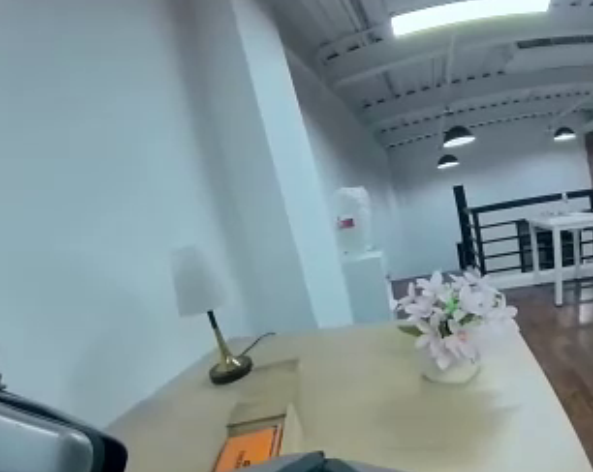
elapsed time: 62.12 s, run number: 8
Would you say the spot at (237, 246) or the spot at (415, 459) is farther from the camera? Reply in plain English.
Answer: Probably the spot at (237, 246).
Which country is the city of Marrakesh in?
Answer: Morocco
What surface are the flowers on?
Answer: a light-coloured tabletop
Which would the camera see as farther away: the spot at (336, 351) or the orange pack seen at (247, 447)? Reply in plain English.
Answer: The spot at (336, 351) is further away.
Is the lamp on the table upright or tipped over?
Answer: The lamp is standing upright.
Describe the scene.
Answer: A light-coloured table stands by a pale wall, holding a small lamp, a pot of pale pink flowers and an orange item in an open holder. Behind it is a large room with hanging lamps, a dark railing and a white table. Parts of the gripper show along the bottom edge.
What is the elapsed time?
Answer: The elapsed time is 62.12 s.
